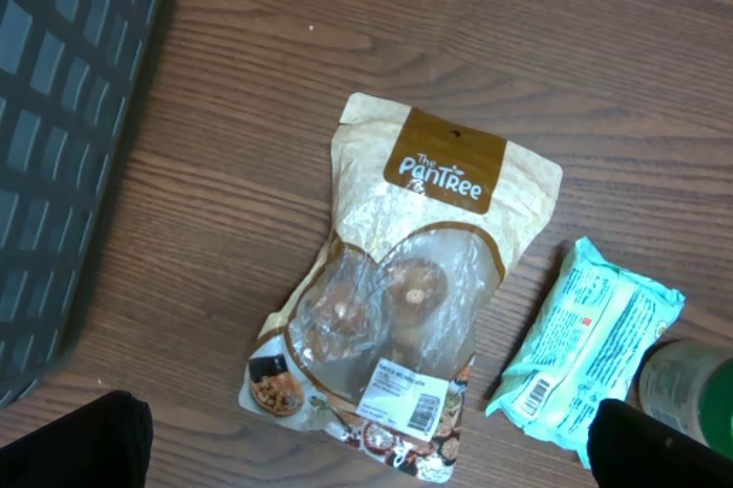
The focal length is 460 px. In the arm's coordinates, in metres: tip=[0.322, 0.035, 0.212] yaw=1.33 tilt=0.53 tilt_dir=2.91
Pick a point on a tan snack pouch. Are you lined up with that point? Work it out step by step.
Tan snack pouch: pixel (358, 370)
Going straight down, the gripper lands at: (364, 335)
Offset right in the image ≈ -0.003 m
Offset up in the image ≈ -0.021 m
Image right, in the arm's axes = (cos(yaw), sin(yaw)) = (cos(1.33), sin(1.33)) = (0.238, 0.971)
Image up, in the arm's axes = (-sin(yaw), cos(yaw)) = (-0.971, 0.238)
Move = offset right * image right + offset up * image up = -0.003 * (0.238, 0.971) + (-0.021) * (-0.971, 0.238) = (0.020, -0.008) m
Target = tip + move = (0.322, 0.035) + (0.020, -0.008) = (0.342, 0.027) m
Distance to move = sqrt(0.020^2 + (-0.008)^2) = 0.022 m
Lined up (within 0.02 m)? 0.022 >= 0.02, so no
